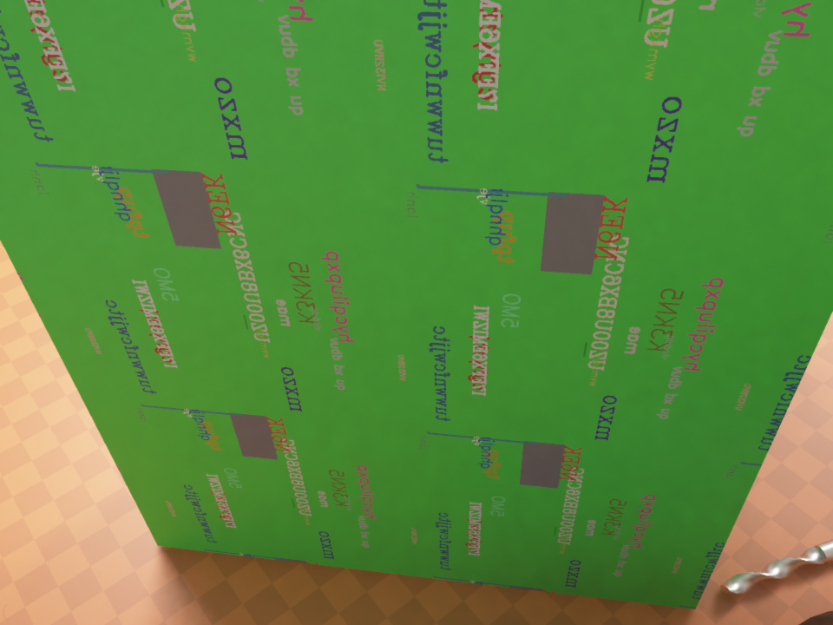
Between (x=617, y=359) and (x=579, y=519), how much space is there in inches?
3.10

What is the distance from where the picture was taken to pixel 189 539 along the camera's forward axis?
1.036 feet

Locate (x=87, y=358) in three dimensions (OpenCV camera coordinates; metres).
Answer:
(-0.098, 0.014, 0.243)

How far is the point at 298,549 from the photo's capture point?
308 mm

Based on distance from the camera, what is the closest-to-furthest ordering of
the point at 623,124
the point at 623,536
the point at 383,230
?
1. the point at 623,124
2. the point at 383,230
3. the point at 623,536

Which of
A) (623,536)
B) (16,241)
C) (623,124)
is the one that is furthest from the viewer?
(623,536)

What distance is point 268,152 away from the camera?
0.590 feet

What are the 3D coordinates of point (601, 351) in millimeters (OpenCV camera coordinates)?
(48, 10, 209)

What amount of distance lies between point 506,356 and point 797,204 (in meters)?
0.08

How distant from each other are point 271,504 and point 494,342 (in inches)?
4.73

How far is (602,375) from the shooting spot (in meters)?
0.21

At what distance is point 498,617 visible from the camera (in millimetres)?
299

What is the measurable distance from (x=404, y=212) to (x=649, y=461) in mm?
111

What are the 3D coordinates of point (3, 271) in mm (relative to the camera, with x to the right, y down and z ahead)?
(-226, -23, 446)

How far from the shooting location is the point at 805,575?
0.31 metres

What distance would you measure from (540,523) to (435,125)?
0.15 metres

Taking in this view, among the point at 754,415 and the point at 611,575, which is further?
the point at 611,575

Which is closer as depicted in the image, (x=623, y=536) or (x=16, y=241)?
(x=16, y=241)

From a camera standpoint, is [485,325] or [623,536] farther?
[623,536]

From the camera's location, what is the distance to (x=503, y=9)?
149 mm

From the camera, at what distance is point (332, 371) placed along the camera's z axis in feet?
0.76

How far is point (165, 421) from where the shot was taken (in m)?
0.26
